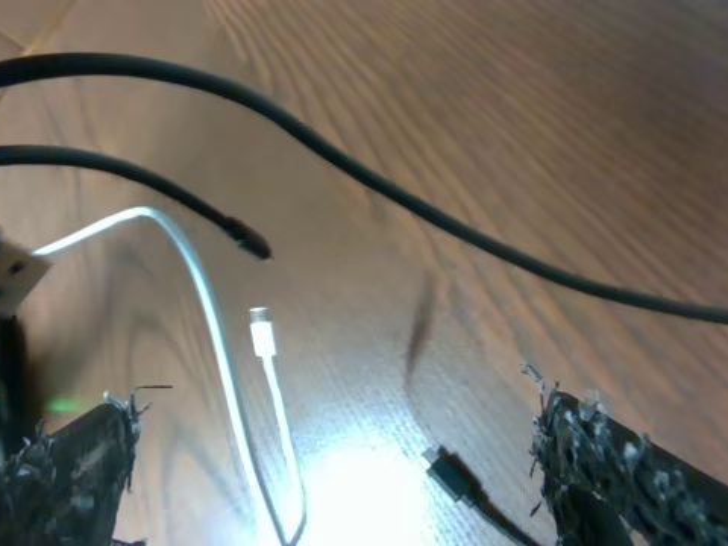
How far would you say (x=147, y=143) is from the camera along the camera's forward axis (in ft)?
1.599

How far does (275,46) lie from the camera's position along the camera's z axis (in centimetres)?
43.0

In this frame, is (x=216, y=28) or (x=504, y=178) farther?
(x=216, y=28)

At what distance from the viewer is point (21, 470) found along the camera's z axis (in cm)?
6.9

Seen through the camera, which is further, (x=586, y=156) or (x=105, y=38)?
(x=105, y=38)

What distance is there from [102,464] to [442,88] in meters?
0.306

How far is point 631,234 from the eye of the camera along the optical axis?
9.92 inches

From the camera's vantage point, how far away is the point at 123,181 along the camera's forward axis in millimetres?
488

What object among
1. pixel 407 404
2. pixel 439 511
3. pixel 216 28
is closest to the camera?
pixel 439 511

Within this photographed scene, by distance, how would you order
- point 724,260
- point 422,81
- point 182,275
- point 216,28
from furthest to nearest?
point 216,28, point 182,275, point 422,81, point 724,260

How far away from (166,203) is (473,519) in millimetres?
358

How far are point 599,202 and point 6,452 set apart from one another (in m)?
0.508

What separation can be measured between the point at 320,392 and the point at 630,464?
252 mm

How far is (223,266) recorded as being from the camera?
0.381 metres

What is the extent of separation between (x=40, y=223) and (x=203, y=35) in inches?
11.64

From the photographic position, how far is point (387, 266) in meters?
0.311

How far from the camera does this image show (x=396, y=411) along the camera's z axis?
0.281 metres

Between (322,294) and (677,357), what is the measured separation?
195 mm

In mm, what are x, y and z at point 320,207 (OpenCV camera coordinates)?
(-32, -47, 351)

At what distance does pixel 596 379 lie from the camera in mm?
241

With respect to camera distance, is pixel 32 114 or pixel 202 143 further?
pixel 32 114

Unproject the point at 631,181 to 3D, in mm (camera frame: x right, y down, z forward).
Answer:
(134, -46, 259)

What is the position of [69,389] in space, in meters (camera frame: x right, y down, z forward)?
(-0.275, 0.109, 0.435)
